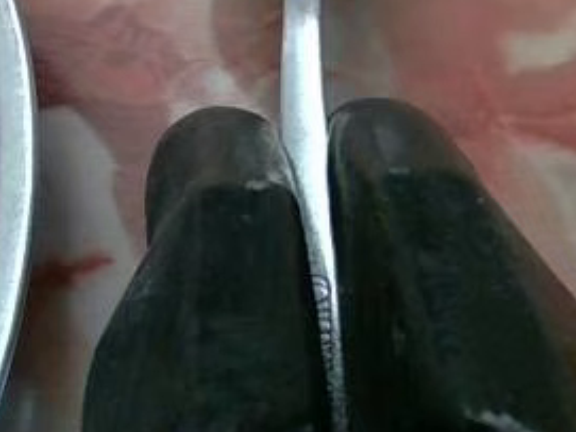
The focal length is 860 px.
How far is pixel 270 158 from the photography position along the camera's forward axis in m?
0.085

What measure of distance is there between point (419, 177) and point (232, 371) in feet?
0.084

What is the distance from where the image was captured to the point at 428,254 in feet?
0.223

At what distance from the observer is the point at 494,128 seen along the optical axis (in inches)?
5.29

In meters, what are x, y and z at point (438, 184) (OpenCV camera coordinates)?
(0.013, -0.003, 0.075)

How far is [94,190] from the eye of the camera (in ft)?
0.430

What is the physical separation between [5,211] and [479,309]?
0.059m

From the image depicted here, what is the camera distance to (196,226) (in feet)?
0.236

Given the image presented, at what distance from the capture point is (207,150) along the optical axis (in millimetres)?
86

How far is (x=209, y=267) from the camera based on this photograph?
0.068 metres

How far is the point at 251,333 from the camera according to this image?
63 mm

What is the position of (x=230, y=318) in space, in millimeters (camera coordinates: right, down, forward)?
(-4, 7, 64)

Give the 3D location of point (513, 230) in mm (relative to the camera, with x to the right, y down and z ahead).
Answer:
(18, 1, 73)

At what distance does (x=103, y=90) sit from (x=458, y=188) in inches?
3.14

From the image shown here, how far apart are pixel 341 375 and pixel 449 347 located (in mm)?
22

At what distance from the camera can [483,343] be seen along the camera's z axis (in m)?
0.062

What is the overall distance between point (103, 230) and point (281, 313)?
0.069 m
